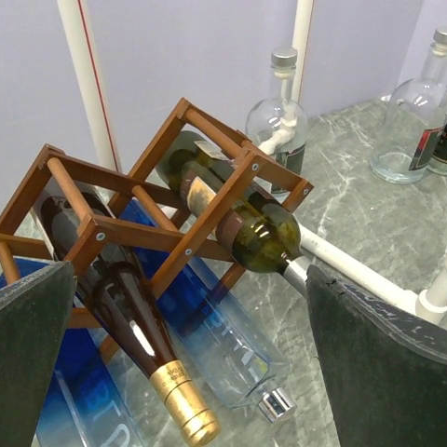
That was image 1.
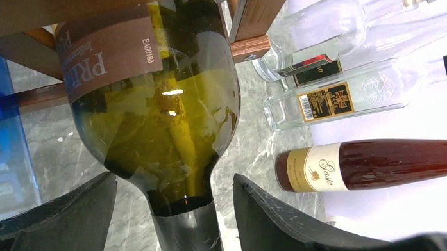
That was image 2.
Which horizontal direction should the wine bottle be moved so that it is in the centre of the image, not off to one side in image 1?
right
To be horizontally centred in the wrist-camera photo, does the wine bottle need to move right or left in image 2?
right
